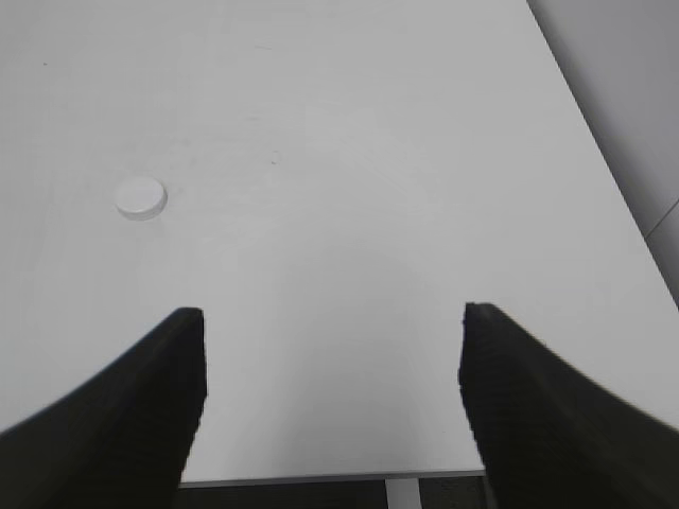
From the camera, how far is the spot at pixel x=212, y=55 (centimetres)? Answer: 56
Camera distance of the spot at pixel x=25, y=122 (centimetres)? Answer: 48
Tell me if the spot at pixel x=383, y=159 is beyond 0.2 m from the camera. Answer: Yes
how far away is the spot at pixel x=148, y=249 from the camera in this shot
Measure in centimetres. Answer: 41
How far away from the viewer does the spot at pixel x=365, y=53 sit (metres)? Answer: 0.58
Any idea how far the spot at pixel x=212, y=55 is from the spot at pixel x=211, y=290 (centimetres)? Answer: 29
